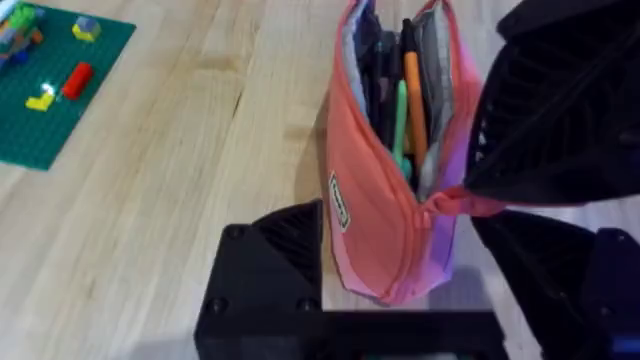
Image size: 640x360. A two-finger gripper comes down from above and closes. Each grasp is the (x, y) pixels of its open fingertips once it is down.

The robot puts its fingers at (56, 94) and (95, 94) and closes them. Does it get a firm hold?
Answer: Yes

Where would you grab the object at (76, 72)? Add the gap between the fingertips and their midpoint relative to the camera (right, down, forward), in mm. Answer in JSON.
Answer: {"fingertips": [[62, 81], [98, 89]], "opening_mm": 32, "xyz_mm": [-198, -82, 305]}

